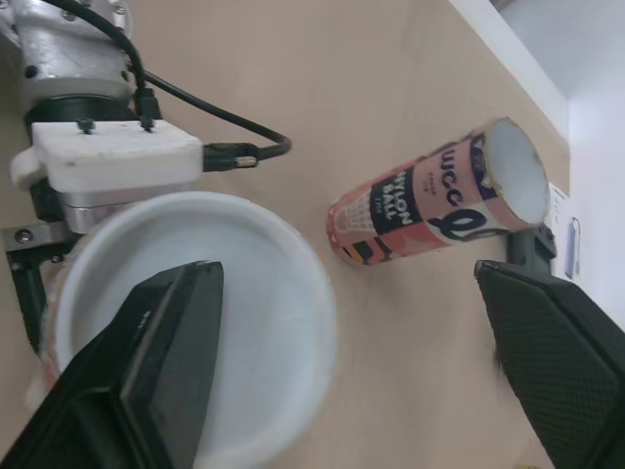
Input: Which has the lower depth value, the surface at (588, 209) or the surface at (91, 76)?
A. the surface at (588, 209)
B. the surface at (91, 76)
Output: B.
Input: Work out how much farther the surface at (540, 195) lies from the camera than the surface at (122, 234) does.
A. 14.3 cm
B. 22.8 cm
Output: A.
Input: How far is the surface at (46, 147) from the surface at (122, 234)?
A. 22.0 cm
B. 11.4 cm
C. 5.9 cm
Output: C.
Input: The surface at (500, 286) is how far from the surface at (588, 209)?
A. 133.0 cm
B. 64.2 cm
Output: B.
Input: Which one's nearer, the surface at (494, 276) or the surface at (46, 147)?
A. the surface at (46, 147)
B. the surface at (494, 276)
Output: B.
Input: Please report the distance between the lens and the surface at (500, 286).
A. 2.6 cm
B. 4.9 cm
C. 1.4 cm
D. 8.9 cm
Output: D.
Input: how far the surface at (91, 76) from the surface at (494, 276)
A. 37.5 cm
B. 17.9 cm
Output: B.
